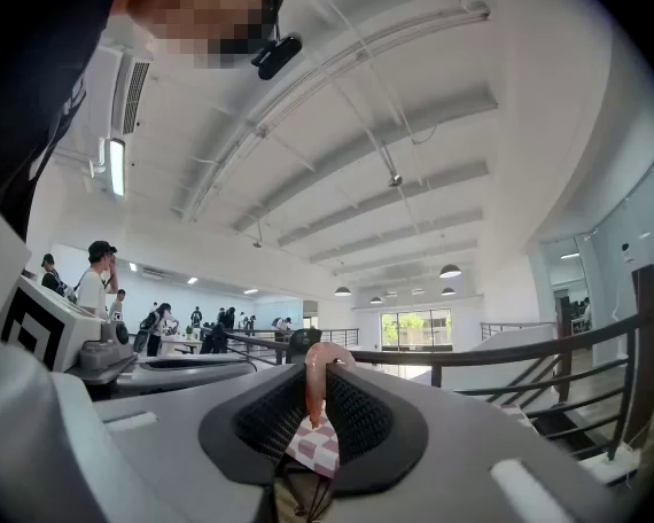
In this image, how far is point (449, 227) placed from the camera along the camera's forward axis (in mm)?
4034

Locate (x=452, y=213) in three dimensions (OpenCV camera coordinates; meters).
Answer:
(3.141, -1.233, 3.819)

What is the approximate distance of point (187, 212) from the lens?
2920 millimetres

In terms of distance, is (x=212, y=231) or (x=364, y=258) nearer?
(x=212, y=231)

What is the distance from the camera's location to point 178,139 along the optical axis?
5.663ft

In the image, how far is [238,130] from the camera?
5.584ft

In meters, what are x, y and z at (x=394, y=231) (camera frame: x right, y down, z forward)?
(1.892, -0.871, 4.747)

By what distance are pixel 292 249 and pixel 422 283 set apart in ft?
15.235

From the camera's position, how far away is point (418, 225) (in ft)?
14.223

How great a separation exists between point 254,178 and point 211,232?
6.684 feet

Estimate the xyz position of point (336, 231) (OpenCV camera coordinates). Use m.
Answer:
(0.269, -0.835, 4.737)

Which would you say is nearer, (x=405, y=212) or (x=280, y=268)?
(x=405, y=212)

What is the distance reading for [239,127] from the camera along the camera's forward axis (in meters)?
1.674

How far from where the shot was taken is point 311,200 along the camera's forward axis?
3590mm

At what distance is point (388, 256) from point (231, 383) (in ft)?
20.420

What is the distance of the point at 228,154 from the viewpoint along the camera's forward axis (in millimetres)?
1995

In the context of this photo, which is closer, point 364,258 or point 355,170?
point 355,170

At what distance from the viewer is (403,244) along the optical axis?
5.125 m

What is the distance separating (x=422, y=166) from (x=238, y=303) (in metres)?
6.320

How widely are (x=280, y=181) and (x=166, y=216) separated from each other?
281.3 centimetres

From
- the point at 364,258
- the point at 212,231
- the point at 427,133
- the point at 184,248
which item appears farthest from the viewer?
the point at 364,258

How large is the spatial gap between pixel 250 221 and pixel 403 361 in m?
3.966

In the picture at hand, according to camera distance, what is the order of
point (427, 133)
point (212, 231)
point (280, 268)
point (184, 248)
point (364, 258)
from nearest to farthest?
point (427, 133) < point (184, 248) < point (212, 231) < point (280, 268) < point (364, 258)
